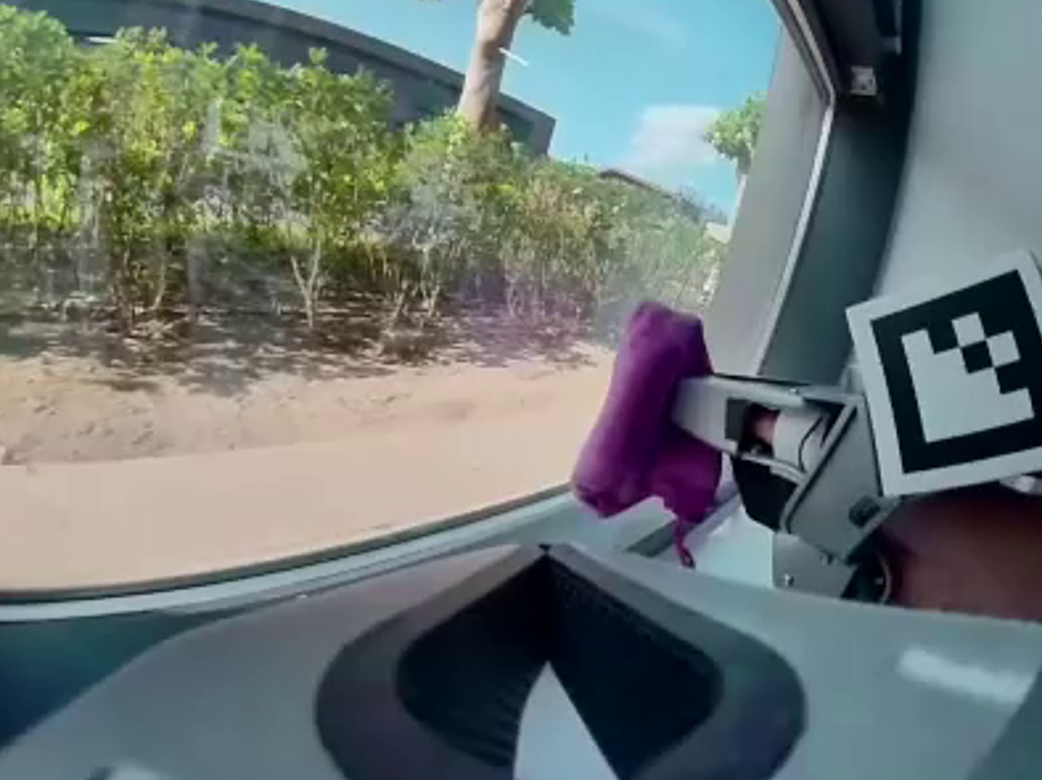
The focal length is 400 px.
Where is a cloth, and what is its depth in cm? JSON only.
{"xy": [641, 416], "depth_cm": 21.5}
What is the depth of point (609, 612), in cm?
7.7
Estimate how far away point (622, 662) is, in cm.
7.2
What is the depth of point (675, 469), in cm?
21.5
